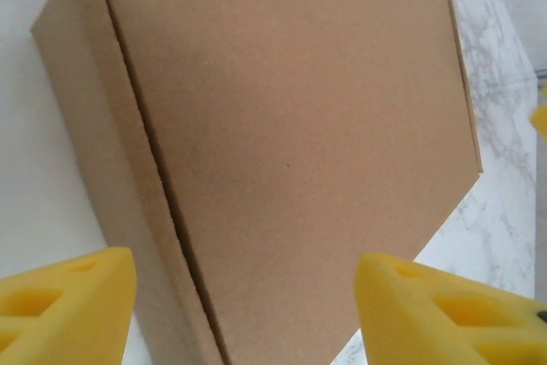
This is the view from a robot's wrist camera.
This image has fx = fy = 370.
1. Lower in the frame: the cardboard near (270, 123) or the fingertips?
the fingertips
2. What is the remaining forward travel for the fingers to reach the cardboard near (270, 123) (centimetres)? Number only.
5.9
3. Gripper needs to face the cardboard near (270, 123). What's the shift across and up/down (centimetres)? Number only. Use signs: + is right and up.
0.8, 1.4
